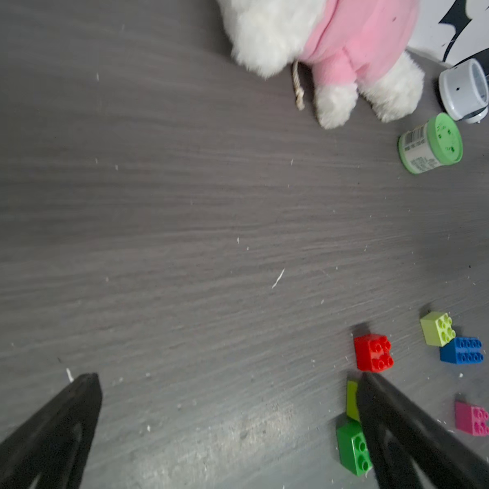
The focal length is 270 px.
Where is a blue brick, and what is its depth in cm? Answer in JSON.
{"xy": [459, 352], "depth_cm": 35.9}
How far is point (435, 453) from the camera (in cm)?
6.2
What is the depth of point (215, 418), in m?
0.23
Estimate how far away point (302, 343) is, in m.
0.27
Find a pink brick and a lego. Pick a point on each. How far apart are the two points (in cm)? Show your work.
Pink brick: at (470, 415), depth: about 35.2 cm
Lego: at (372, 345), depth: about 28.9 cm
Difference in the image plane: about 19.4 cm
Depth difference = 35.2 - 28.9 = 6.3 cm
Total distance = sqrt(difference in the image plane^2 + depth difference^2) = sqrt(19.4^2 + 6.3^2) = 20.4 cm
